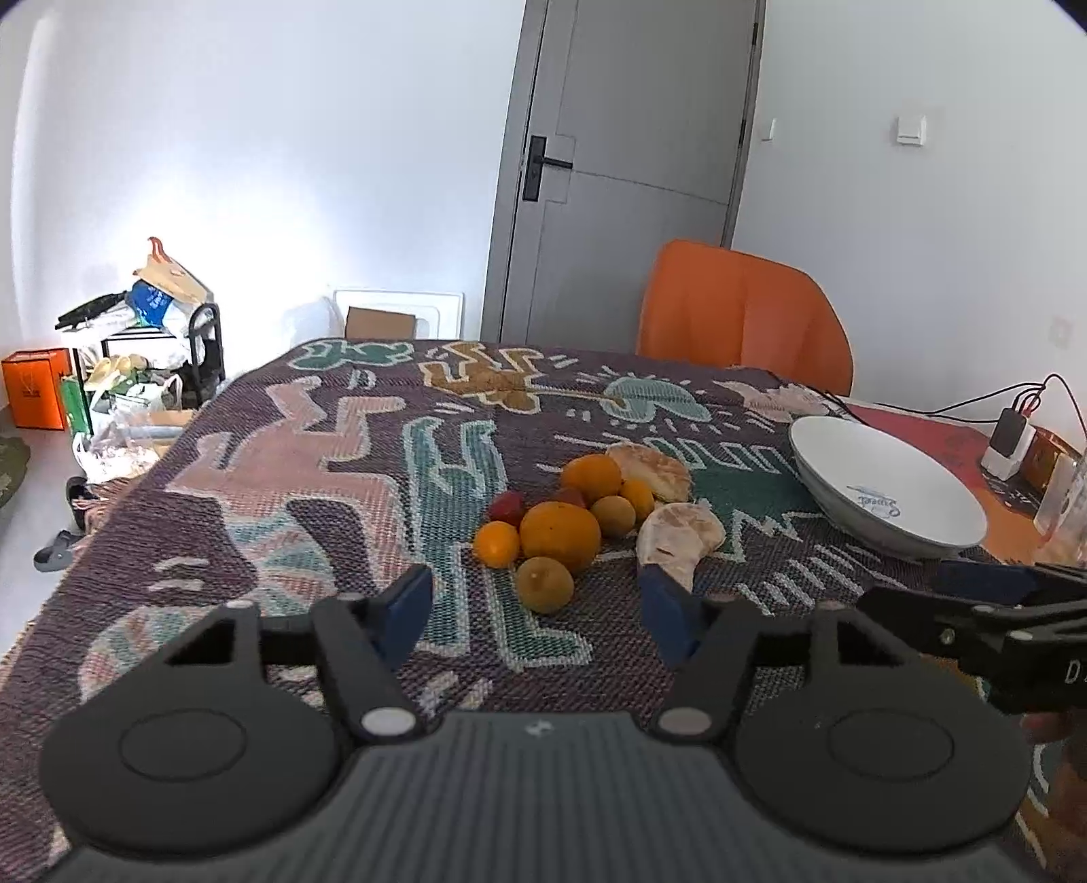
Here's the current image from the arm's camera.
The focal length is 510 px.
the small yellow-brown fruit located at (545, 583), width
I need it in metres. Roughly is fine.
~0.03 metres
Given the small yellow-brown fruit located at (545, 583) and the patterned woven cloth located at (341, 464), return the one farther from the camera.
the patterned woven cloth
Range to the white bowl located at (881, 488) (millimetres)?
~394 millimetres
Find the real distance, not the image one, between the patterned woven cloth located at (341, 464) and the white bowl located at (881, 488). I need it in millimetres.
~459 millimetres
